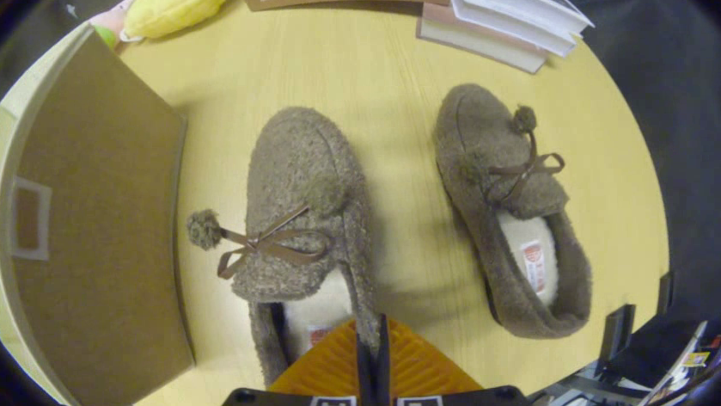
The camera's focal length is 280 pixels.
depth of the desk near (352, 57): 266 mm
the point at (399, 243) camera depth: 218 mm
the point at (320, 27) / the desk near (352, 57) distance: 78 mm
distance from camera to the point at (277, 17): 281 mm
depth reading for the point at (494, 284): 170 mm
the point at (454, 214) distance to camera: 227 mm
estimated depth of the point at (341, 255): 129 mm
the point at (320, 27) z-depth: 278 mm
